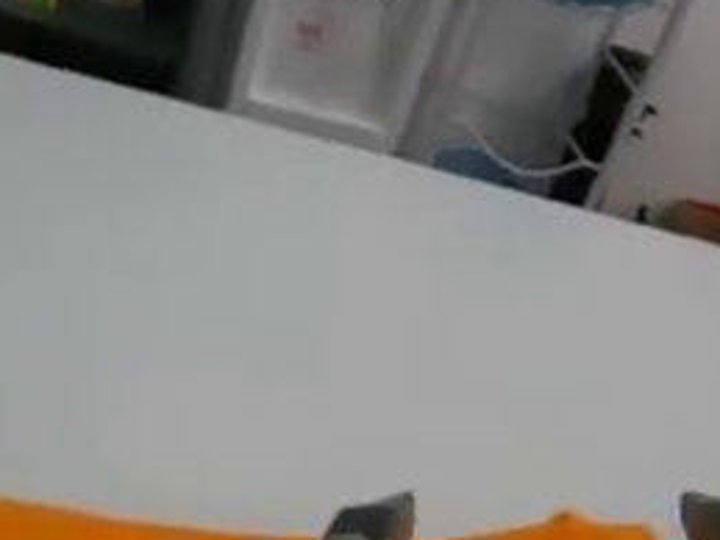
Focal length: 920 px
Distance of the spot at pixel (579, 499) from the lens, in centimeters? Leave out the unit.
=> 37.8
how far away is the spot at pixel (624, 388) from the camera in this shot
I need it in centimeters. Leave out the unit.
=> 46.6
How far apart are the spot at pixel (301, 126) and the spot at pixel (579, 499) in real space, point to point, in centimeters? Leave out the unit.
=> 127.4
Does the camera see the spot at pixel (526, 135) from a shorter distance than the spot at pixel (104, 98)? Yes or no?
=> No
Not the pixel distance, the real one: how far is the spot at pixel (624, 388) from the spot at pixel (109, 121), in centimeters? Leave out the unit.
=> 31.9
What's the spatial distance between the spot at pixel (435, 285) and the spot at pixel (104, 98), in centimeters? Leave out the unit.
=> 22.4
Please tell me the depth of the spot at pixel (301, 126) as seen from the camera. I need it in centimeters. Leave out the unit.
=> 159.2
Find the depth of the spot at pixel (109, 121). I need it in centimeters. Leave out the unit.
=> 54.0
